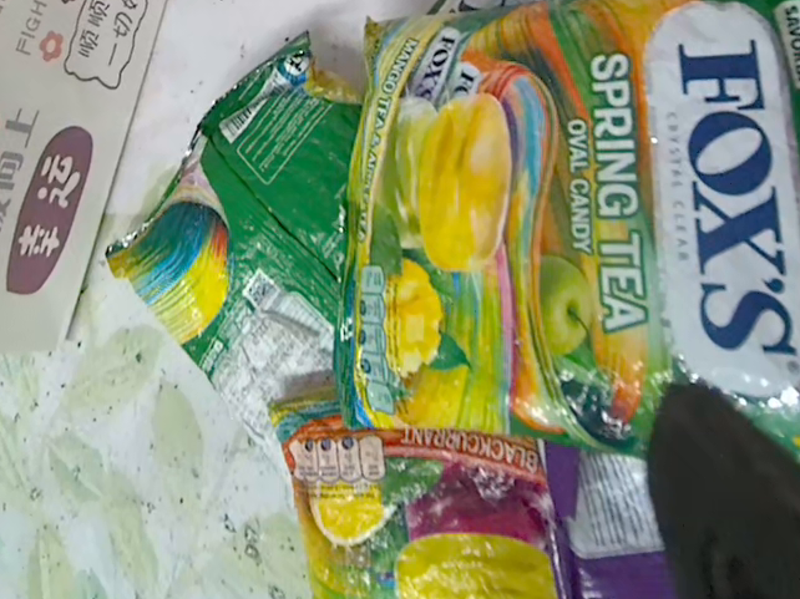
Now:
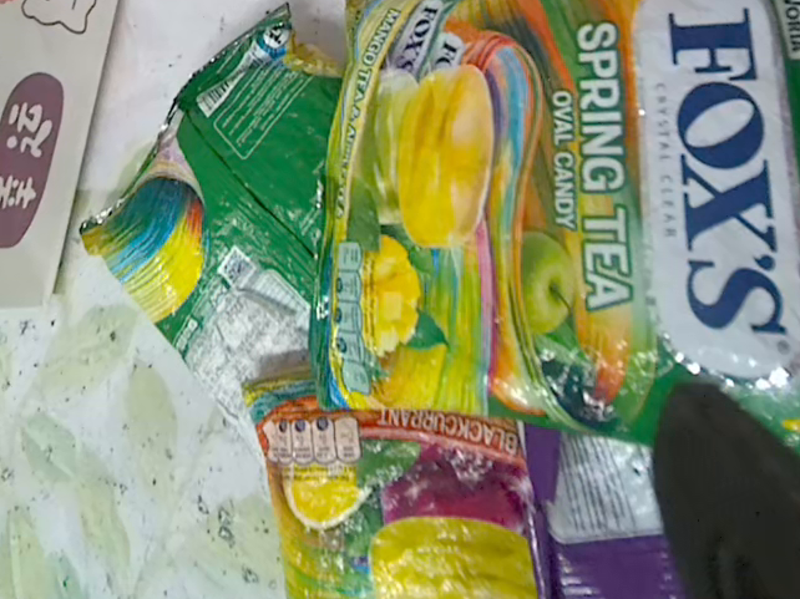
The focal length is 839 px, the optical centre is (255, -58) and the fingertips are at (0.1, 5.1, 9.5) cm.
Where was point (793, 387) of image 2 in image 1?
out of view
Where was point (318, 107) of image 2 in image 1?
[339, 134]
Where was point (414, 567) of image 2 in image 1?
[439, 582]
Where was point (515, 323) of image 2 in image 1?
[535, 344]
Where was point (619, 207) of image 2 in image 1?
[634, 232]
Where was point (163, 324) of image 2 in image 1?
[189, 346]
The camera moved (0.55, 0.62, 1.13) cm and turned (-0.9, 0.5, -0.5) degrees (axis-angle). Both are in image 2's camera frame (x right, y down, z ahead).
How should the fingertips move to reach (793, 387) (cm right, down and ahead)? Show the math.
Match in image 1: out of view, so can't triangulate
Depth ≈ 18.9 cm
Right of the camera ≈ 12.2 cm
Down from the camera ≈ 9.4 cm
From the fingertips = (right, down, depth) − fingertips = (12.2, 9.4, 18.9) − (0.1, 5.1, 9.5) = (12.1, 4.3, 9.4) cm
Between the fingers? no
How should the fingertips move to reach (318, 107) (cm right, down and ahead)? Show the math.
Match in image 1: (339, 134)
Lens distortion: small, but non-square pixels can throw off triangulation
Depth ≈ 31.2 cm
Right of the camera ≈ 2.4 cm
Down from the camera ≈ 5.7 cm
From the fingertips = (right, down, depth) − fingertips = (2.4, 5.7, 31.2) − (0.1, 5.1, 9.5) = (2.3, 0.6, 21.7) cm
Between the fingers? no
